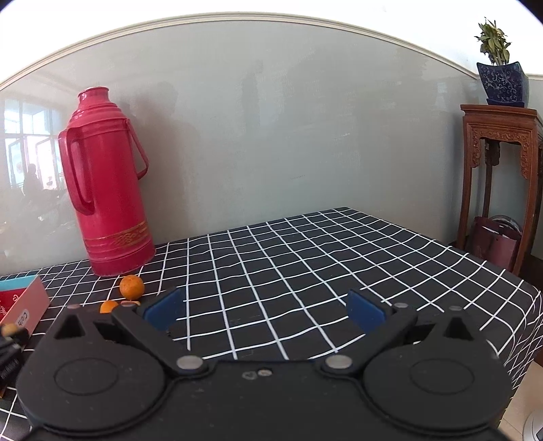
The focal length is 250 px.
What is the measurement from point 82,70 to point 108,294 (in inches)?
20.71

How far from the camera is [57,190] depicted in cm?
45.4

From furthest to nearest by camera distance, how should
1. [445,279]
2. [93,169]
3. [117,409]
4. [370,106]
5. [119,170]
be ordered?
1. [370,106]
2. [119,170]
3. [93,169]
4. [445,279]
5. [117,409]

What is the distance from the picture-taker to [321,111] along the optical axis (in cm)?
59.3

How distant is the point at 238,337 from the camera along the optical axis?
0.253m

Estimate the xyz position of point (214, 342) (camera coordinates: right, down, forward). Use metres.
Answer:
(-0.054, 0.119, 0.246)

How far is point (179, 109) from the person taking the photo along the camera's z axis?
0.499 metres

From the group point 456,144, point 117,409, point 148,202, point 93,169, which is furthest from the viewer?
point 456,144

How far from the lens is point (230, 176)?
0.575m

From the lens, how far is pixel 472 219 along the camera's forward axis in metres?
0.845

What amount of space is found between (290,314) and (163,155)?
0.439 meters

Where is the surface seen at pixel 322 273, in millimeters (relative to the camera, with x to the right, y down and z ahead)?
(83, 64, 359)

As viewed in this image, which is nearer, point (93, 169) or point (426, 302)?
point (426, 302)

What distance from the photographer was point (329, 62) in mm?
559

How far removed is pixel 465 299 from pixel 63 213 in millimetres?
791

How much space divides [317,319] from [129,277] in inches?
10.56

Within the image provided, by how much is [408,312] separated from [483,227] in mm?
924

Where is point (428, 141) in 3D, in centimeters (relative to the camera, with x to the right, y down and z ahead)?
(57.7, -31.6, 72.2)

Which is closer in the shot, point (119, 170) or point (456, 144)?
point (119, 170)

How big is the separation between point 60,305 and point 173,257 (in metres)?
0.245

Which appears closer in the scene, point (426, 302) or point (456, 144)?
point (426, 302)

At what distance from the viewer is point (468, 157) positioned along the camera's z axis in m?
0.635

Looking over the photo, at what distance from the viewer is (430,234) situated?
837 millimetres
